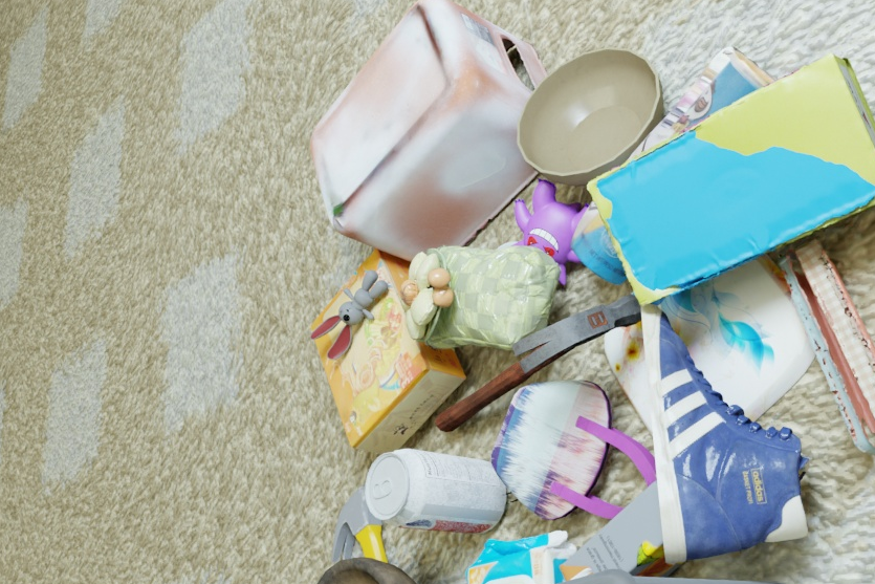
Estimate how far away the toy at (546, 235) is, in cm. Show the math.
Edges: (513, 203), (579, 261)
True size across the line of sight: about 9.0 cm
Apparent size = sqrt((579 - 513)^2 + (261 - 203)^2) = 88 px
Focal length: about 960 px
Depth = focal length * true size / apparent size = 960 * 9.0 / 88 = 98.2 cm
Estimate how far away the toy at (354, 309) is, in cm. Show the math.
Edges: (387, 282), (327, 357)
True size across the line of sight: about 10.9 cm
Apparent size = sqrt((387 - 327)^2 + (357 - 282)^2) = 96 px
Depth = focal length * true size / apparent size = 960 * 10.9 / 96 = 109.0 cm
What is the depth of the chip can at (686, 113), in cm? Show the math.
Edges: (743, 54), (589, 268)
True size across the line of sight: about 24.2 cm
Apparent size = sqrt((743 - 589)^2 + (268 - 54)^2) = 264 px
Depth = focal length * true size / apparent size = 960 * 24.2 / 264 = 88.0 cm
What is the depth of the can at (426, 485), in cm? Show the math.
Edges: (364, 482), (506, 503)
True size across the line of sight: about 14.7 cm
Apparent size = sqrt((506 - 364)^2 + (503 - 482)^2) = 144 px
Depth = focal length * true size / apparent size = 960 * 14.7 / 144 = 98.0 cm
